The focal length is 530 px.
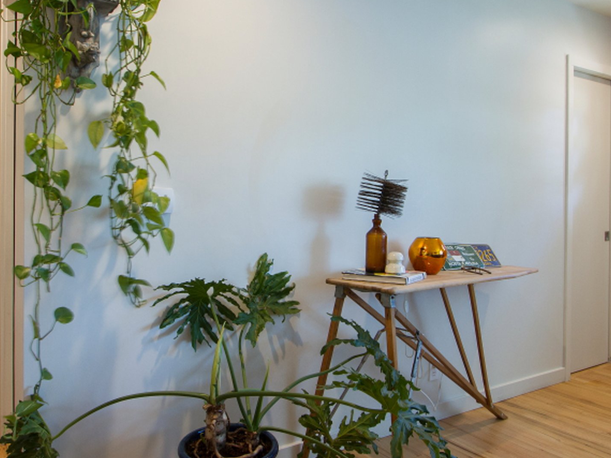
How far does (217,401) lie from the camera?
1.58 metres

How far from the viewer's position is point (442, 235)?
266 centimetres

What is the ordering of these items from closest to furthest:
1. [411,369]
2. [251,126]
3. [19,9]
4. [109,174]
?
[19,9] → [109,174] → [251,126] → [411,369]

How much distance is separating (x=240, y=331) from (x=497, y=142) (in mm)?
1790

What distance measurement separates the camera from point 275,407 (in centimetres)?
209

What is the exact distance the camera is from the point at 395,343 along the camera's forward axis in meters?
1.94

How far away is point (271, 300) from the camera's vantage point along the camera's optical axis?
1845 millimetres

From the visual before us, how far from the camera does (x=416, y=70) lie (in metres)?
2.52

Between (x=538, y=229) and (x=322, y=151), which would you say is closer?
(x=322, y=151)

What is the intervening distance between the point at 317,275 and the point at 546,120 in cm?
180

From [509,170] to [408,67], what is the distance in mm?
880

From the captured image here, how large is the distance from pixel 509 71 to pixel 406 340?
162cm

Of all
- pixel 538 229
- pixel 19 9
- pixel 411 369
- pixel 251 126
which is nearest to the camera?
pixel 19 9

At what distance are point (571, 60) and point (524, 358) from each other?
1.75 m

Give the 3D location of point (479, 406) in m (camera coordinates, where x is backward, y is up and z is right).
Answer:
(-2.83, -0.91, 0.89)

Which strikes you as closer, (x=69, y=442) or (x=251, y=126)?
(x=69, y=442)

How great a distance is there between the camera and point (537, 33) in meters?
3.04

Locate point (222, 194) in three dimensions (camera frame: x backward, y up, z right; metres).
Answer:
(-1.93, 0.13, -0.31)

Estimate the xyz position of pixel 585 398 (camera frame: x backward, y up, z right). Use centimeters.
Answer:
(-298, -91, 149)

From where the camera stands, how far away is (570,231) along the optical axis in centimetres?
326

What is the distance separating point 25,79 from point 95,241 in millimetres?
528

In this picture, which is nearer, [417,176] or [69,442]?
[69,442]

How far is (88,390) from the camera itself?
1671 mm
